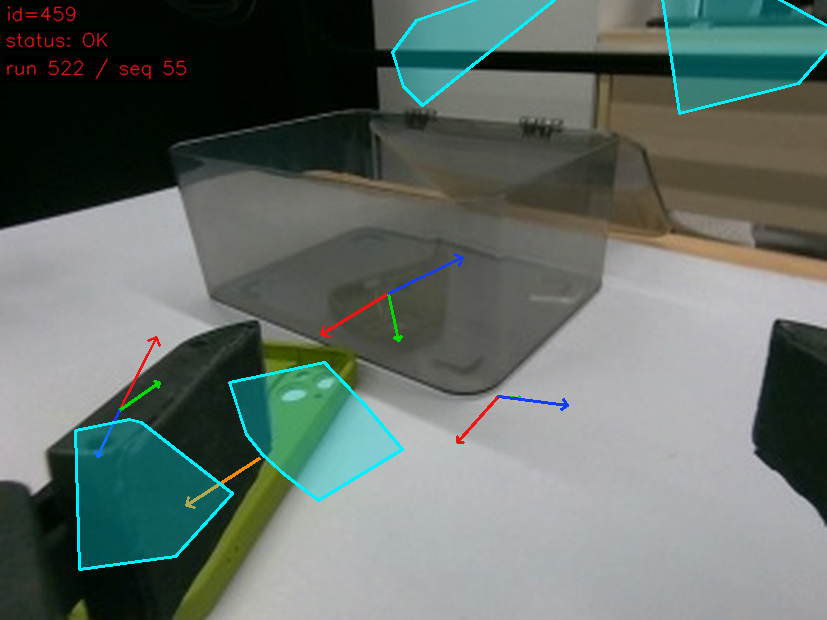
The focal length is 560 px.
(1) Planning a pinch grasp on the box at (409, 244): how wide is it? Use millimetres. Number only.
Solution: 255
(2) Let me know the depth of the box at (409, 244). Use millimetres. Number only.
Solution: 247
